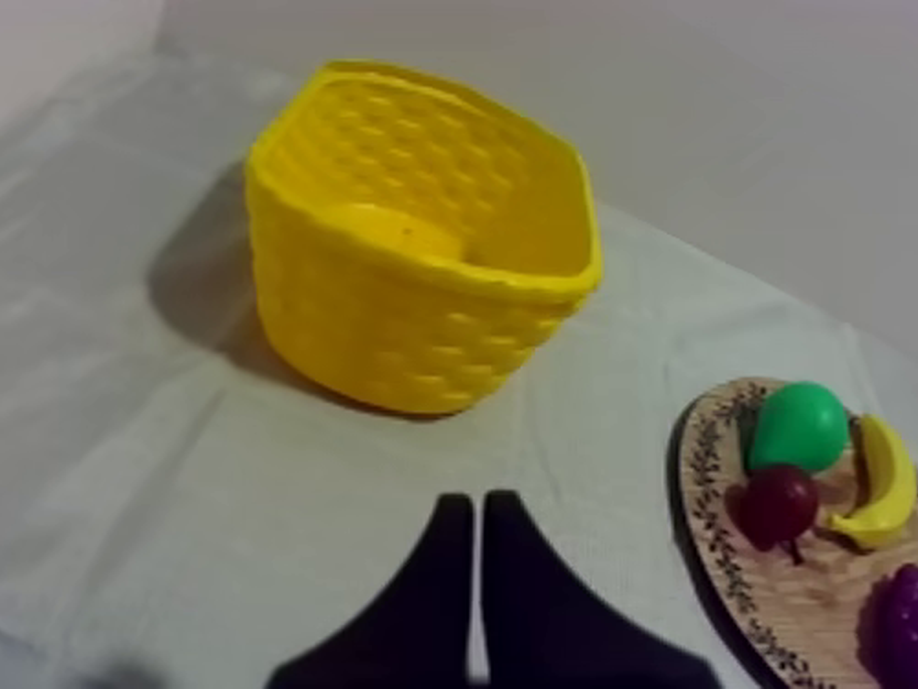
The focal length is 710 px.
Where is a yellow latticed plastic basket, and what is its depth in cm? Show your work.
Pixel: (416, 299)
Opposite edges: (249, 158), (558, 323)
Apparent size = sqrt((558 - 249)**2 + (323 - 158)**2) = 350 px
Actual size ~ 17.3 cm
Distance = focal length * actual size / apparent size = 710 * 17.3 / 350 = 35.1 cm
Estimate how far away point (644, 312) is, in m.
0.572
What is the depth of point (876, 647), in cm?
36.7
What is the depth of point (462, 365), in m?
0.368
